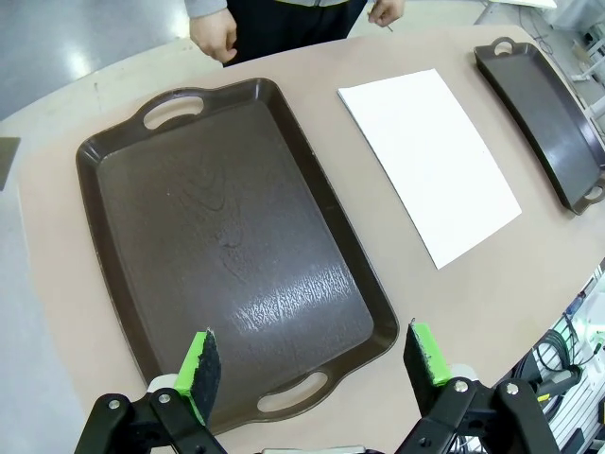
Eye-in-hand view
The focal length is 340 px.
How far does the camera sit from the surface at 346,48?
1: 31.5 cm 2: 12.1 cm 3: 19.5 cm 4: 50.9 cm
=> 4
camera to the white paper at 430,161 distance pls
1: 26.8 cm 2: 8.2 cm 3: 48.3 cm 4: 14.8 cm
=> 3
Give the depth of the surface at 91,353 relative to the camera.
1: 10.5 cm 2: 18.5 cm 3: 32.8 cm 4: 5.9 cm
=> 3
